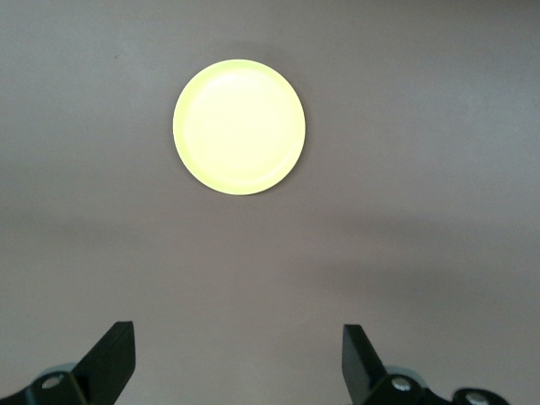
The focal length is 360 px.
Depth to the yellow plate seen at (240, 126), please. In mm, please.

Roughly 510 millimeters.

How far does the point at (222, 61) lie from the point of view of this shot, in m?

Roughly 0.482 meters.

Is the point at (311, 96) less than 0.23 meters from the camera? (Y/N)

N.

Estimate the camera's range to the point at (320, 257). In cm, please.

Roughly 54.8 centimeters.

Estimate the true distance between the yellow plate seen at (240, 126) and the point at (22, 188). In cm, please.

Roughly 35.0 centimeters.

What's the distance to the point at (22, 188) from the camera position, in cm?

Roughly 53.6 centimeters.

